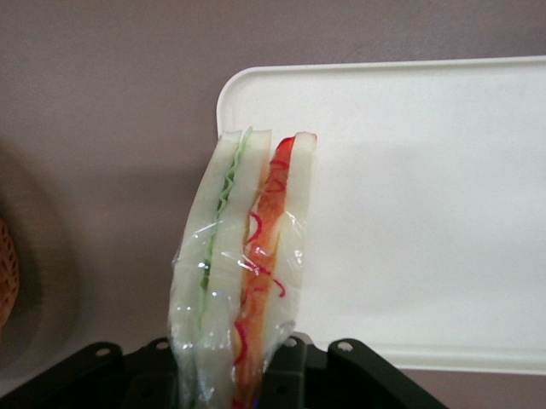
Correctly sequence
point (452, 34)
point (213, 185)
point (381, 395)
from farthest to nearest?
point (452, 34) → point (213, 185) → point (381, 395)

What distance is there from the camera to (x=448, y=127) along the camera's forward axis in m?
0.259

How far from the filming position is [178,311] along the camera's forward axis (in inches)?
4.38

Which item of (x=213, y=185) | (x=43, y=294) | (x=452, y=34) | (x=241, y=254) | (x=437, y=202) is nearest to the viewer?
(x=241, y=254)

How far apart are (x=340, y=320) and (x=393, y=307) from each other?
51mm

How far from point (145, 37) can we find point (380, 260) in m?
0.272

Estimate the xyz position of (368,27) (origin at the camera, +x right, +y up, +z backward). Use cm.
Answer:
(7.1, 13.7, -24.8)

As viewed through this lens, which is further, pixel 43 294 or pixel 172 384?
pixel 43 294

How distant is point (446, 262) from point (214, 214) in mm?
240

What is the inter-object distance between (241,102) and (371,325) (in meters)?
0.234

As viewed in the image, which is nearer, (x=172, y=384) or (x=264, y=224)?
(x=172, y=384)

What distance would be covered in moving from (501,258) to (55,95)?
0.411m

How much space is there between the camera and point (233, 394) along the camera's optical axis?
0.329 feet

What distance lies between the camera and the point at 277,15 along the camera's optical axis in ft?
0.826

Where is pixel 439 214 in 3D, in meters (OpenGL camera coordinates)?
(0.139, -0.005, -0.278)

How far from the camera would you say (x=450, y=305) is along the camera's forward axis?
0.982 feet

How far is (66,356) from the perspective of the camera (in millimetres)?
359

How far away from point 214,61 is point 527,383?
0.409 metres

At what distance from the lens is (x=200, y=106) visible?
0.276m

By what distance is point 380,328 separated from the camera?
31.2 cm

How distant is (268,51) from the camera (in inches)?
10.21

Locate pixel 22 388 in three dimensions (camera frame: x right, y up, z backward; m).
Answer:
(-0.071, -0.051, -0.093)
